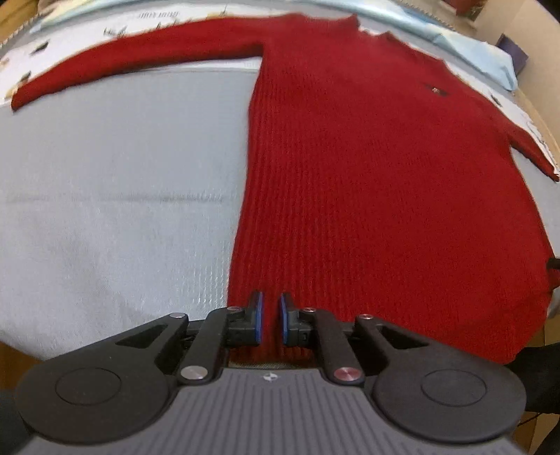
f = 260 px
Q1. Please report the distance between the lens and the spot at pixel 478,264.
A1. 21.2 cm

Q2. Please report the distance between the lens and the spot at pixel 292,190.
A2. 21.3 cm

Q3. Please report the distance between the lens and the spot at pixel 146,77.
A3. 26.3 cm

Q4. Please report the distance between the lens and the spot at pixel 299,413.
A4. 4.7 cm

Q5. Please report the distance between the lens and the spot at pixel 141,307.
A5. 16.6 cm

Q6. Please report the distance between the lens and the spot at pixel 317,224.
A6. 20.3 cm

